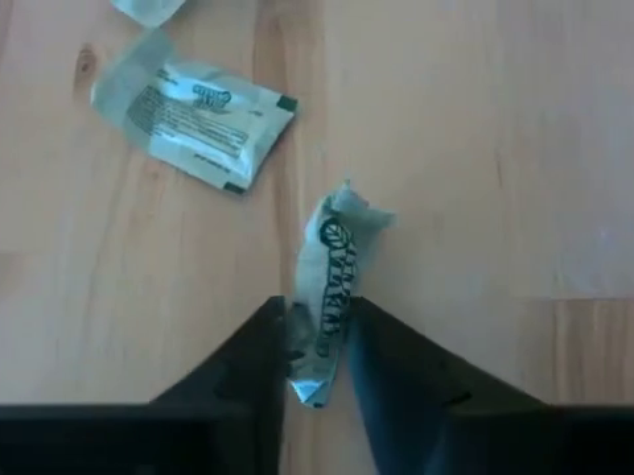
Q: Say the depth of pixel (110,290).
a) 3 inches
b) 5 inches
A: b
Q: What's the camera's distance to pixel (136,358)?
a) 2 inches
b) 4 inches
A: b
Q: How far is it from pixel (136,358) over to pixel (495,74)?
a) 3 inches
b) 7 inches
c) 5 inches
d) 11 inches
A: c
Q: Out of pixel (205,387) and pixel (494,323), which one is the farther away?
a) pixel (494,323)
b) pixel (205,387)
A: a
Q: How much distance separates the camera from pixel (494,347)?
a) 3 inches
b) 2 inches
c) 4 inches
d) 6 inches
A: c
